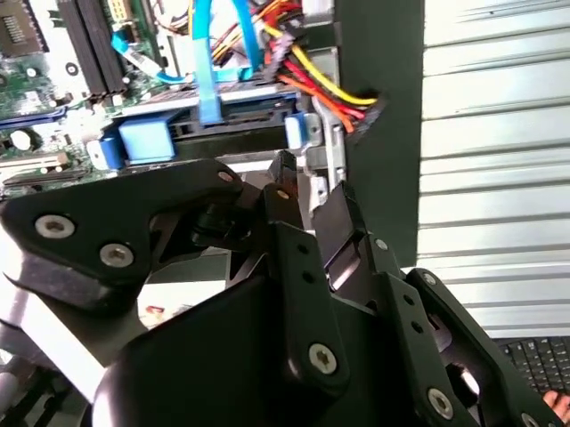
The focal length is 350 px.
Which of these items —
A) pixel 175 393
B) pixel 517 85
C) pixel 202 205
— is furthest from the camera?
pixel 517 85

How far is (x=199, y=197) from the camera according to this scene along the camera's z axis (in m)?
0.097

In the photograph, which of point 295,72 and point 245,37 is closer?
point 295,72

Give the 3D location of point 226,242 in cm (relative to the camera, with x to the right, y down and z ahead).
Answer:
(-1.8, 0.9, 10.9)

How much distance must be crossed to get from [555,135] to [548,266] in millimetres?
157

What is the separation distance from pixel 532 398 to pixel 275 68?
0.468ft

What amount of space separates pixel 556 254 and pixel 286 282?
16.98 inches

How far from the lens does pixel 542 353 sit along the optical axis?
539mm

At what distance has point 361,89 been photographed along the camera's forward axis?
15.5 centimetres

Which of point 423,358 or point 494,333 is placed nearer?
point 423,358

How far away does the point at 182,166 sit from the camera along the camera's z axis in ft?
0.338

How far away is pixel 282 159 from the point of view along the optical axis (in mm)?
147

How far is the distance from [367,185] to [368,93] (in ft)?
0.146

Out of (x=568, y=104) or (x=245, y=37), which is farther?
(x=568, y=104)

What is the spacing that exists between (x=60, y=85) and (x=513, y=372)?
0.390 metres

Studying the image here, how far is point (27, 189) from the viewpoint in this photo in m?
0.376

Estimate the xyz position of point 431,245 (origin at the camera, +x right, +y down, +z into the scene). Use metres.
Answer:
(0.166, 0.038, 0.394)

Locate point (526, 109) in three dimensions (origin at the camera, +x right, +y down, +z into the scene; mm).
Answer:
(220, -92, 315)

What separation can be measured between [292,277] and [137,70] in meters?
0.300

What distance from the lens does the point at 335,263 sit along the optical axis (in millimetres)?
129

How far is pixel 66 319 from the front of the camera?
0.207 ft

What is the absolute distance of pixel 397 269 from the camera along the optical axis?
0.117 metres

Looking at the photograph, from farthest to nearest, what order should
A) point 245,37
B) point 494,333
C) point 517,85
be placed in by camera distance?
point 494,333 → point 517,85 → point 245,37
